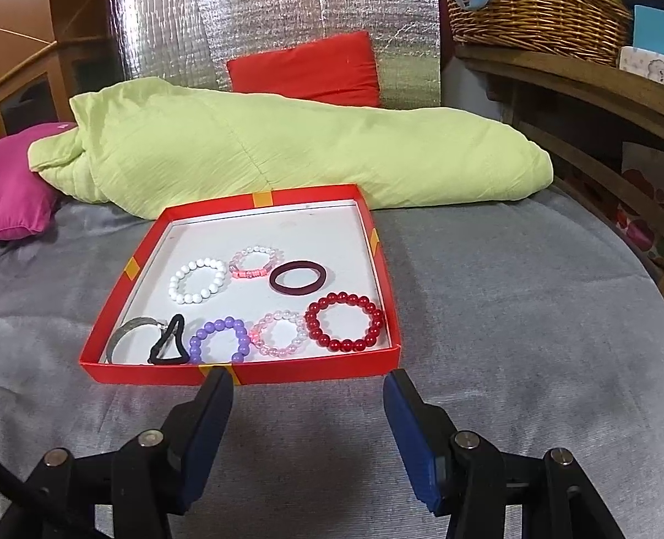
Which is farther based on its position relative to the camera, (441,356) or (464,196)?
(464,196)

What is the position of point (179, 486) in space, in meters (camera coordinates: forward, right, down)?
(0.060, -0.034, 0.049)

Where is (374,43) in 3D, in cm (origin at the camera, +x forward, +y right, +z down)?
(81.2, 13.3, -65.3)

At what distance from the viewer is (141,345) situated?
268mm

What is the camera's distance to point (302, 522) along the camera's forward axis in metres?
0.156

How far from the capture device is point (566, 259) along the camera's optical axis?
342 mm

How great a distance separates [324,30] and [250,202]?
708 mm

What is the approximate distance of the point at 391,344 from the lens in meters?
0.249

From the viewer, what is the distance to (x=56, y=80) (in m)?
0.605

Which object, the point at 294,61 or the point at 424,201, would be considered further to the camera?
the point at 294,61

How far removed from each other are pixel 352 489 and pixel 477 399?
0.109 m

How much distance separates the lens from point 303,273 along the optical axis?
330 millimetres

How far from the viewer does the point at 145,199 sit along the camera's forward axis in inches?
17.28

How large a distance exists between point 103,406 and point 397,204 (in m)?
0.401

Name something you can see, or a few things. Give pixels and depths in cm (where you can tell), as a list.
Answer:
- grey-covered bed [520, 314]: 27.9 cm
- red cushion [308, 67]: 80.5 cm
- rumpled lime-green quilt [277, 155]: 42.9 cm
- laden wicker basket [536, 7]

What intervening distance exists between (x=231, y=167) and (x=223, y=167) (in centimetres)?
1.1

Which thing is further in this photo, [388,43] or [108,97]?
[388,43]

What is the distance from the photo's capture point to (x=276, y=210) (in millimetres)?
434
